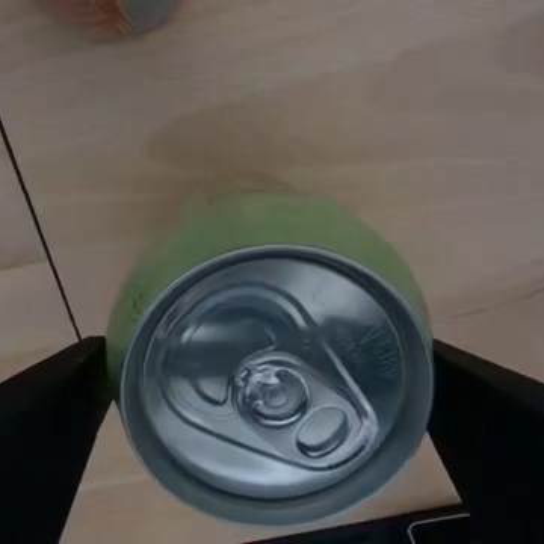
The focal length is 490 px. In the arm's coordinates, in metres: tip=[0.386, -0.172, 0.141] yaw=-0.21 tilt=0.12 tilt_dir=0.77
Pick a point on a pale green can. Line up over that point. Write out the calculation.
Pale green can: at (260, 287)
Going straight down, the gripper lands at: (264, 361)
Gap right in the picture ≈ -0.004 m
Gap up in the picture ≈ 0.023 m
Picture right, in the arm's axes = (cos(yaw), sin(yaw)) = (cos(-0.21), sin(-0.21)) = (0.978, -0.208)
Picture up, in the arm's axes = (-sin(yaw), cos(yaw)) = (0.208, 0.978)
Move = gap right × picture right + gap up × picture up = -0.004 × (0.978, -0.208) + 0.023 × (0.208, 0.978) = (0.001, 0.023) m
Goal = tip + move = (0.386, -0.172) + (0.001, 0.023) = (0.387, -0.149) m
Distance to move = √(0.001² + 0.023²) = 0.023 m
Already lined up (within 0.02 m)? 0.023 ≥ 0.02, so no
